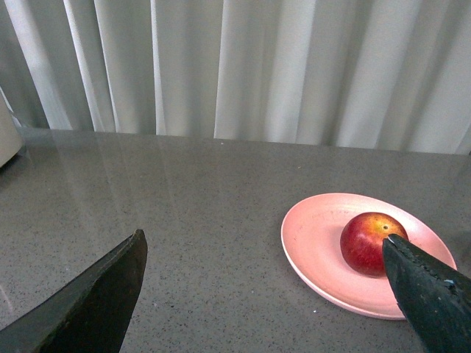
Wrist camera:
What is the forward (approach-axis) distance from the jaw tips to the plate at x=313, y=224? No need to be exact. 29 cm.
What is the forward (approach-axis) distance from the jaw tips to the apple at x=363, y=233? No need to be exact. 20 cm.
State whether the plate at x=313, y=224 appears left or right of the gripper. Right.
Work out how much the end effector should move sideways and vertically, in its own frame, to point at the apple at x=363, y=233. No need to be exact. 15 cm to the right / 17 cm down.
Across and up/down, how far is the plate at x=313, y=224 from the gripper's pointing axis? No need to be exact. 12 cm to the right / 22 cm down.
